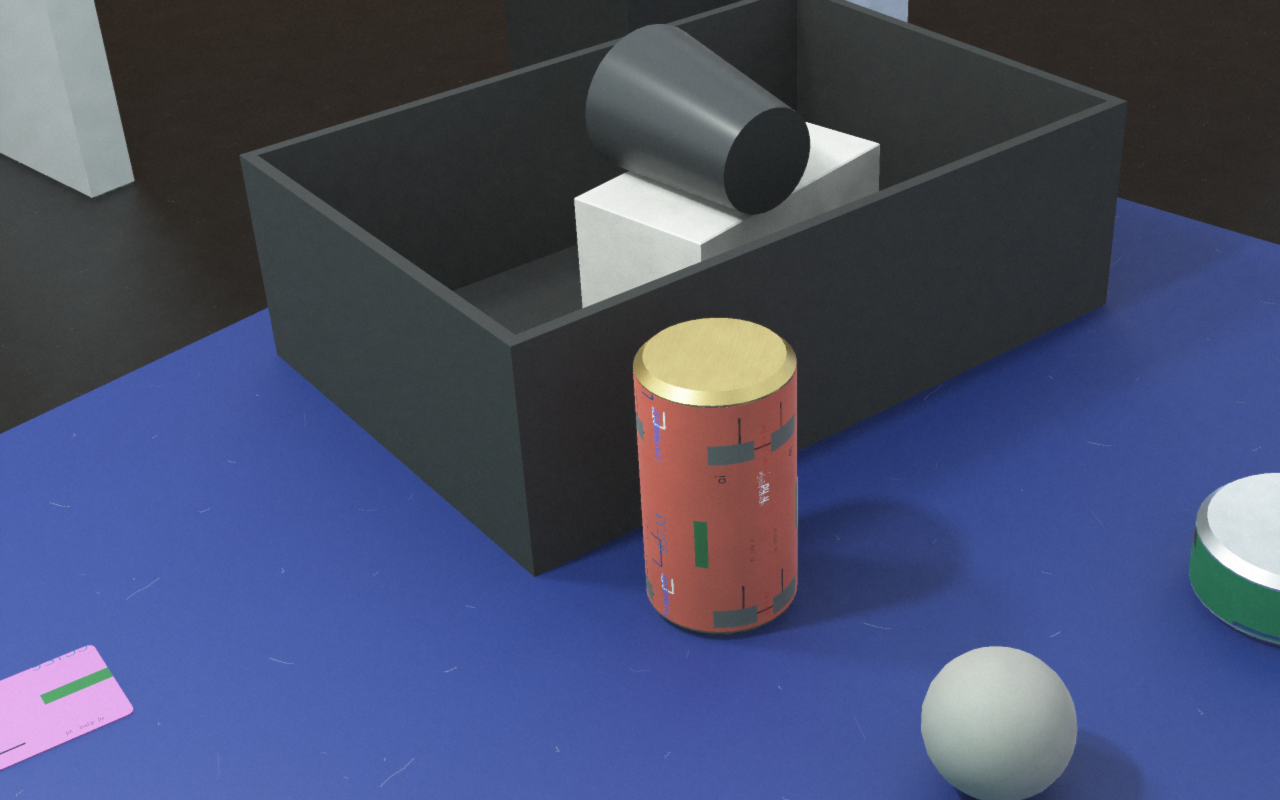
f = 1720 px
The can at 718,473 vs the cup at 694,122: is the first one farther from the camera?
[A] No
[B] Yes
A

How far back from the lens is the ball at 999,724?
[A] 51.4 in
[B] 24.0 in
B

Is the surface at 439,105 less than 20 in from the camera?
[A] Yes
[B] No
B

